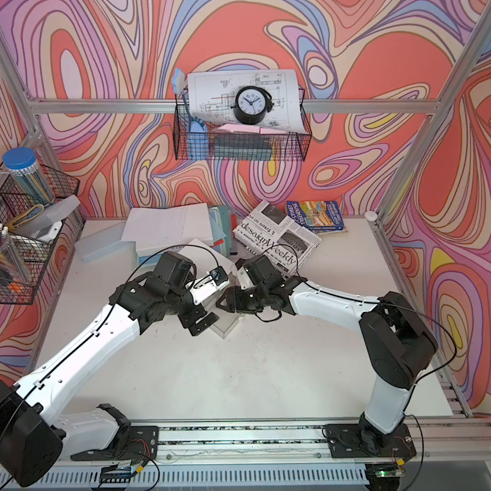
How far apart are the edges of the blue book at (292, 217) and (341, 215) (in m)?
0.182
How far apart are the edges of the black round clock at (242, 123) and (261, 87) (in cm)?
10.8
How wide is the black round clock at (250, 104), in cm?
9.0
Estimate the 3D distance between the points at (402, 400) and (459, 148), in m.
0.696
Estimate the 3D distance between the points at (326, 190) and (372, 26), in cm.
51.6
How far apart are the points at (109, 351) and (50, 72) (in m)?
0.787
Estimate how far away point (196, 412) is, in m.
0.799
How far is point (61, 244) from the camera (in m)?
1.145
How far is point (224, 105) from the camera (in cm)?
85.1
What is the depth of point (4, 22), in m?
0.761
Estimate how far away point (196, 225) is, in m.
1.111
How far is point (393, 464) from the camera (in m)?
0.723
